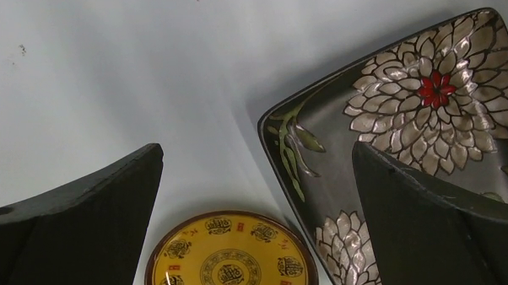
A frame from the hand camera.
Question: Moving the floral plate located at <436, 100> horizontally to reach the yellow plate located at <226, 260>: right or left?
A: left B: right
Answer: A

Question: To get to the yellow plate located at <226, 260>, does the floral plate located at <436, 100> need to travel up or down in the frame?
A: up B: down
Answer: B

